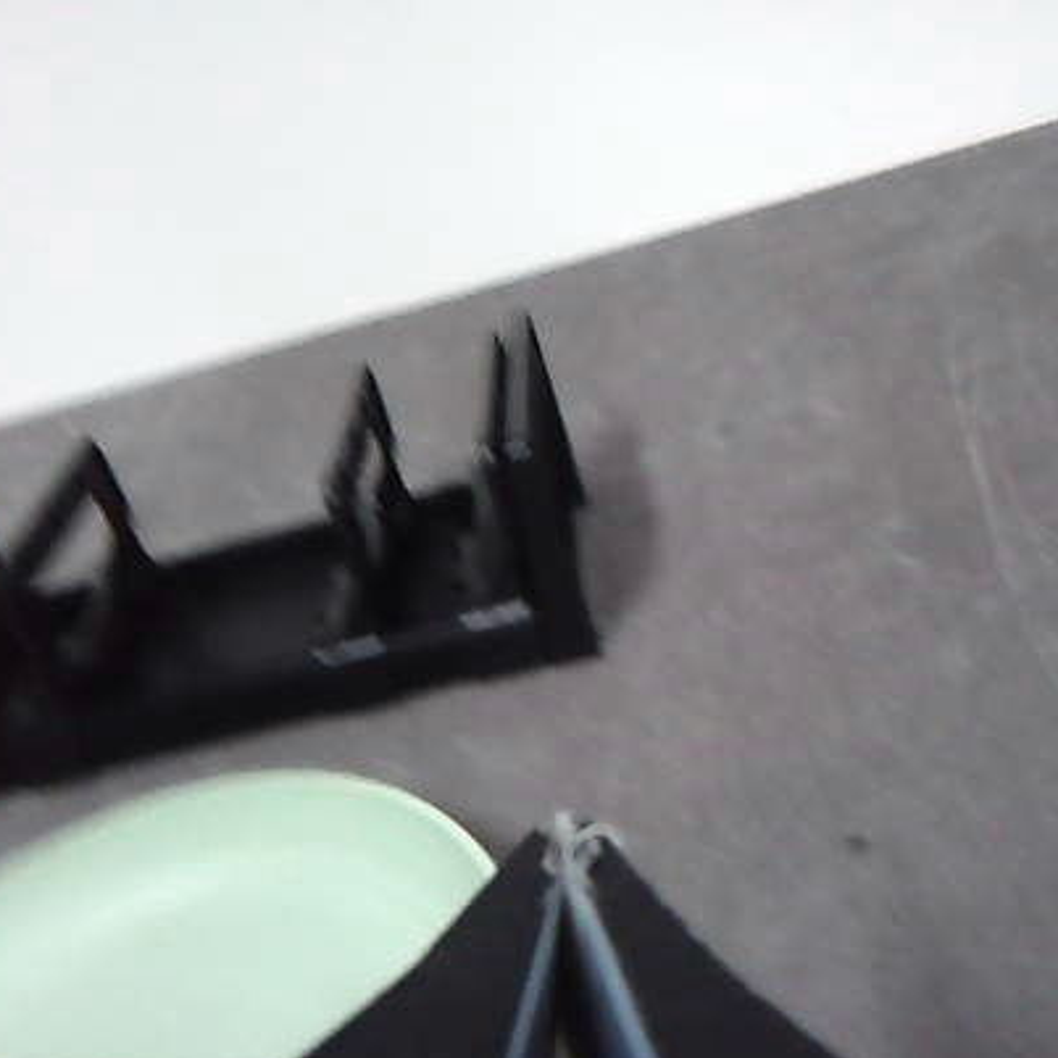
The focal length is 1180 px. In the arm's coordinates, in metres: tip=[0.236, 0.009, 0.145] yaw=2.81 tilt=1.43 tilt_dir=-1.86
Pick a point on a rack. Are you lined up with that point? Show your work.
Rack: pixel (164, 619)
Where the gripper would land if it went straight down: below the picture
Offset right in the picture ≈ -0.198 m
Offset up in the picture ≈ 0.323 m
Picture right, in the arm's axes = (cos(yaw), sin(yaw)) = (cos(2.81), sin(2.81)) = (-0.946, 0.326)
Picture up, in the arm's axes = (-sin(yaw), cos(yaw)) = (-0.326, -0.946)
Move = offset right · picture right + offset up · picture up = -0.198 · (-0.946, 0.326) + 0.323 · (-0.326, -0.946) = (0.082, -0.370) m
New position = tip + move = (0.236, 0.009) + (0.082, -0.370) = (0.318, -0.361) m
Length of the move = √(0.082² + (-0.370)²) = 0.379 m
Lined up (within 0.02 m)? 0.379 ≥ 0.02, so no
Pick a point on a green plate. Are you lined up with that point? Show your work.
Green plate: pixel (138, 961)
Where the gripper would land if it went straight down: below the picture
Offset right in the picture ≈ -0.159 m
Offset up in the picture ≈ 0.148 m
Picture right, in the arm's axes = (cos(yaw), sin(yaw)) = (cos(2.81), sin(2.81)) = (-0.946, 0.326)
Picture up, in the arm's axes = (-sin(yaw), cos(yaw)) = (-0.326, -0.946)
Move = offset right · picture right + offset up · picture up = -0.159 · (-0.946, 0.326) + 0.148 · (-0.326, -0.946) = (0.102, -0.192) m
New position = tip + move = (0.236, 0.009) + (0.102, -0.192) = (0.338, -0.183) m
Length of the move = √(0.102² + (-0.192)²) = 0.217 m
Lined up (within 0.02 m)? 0.217 ≥ 0.02, so no
